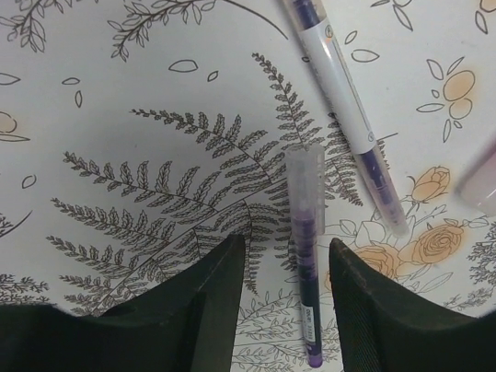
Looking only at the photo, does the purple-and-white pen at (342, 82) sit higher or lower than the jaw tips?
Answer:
The purple-and-white pen at (342, 82) is higher in the photo.
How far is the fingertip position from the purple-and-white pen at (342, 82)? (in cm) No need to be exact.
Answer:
About 7 cm.
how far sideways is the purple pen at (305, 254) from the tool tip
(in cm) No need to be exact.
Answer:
Should be 1 cm to the right.
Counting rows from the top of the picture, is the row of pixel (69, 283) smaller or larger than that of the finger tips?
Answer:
The row number is larger for pixel (69, 283).
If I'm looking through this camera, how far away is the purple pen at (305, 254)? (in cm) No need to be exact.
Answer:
It's 16 cm away.
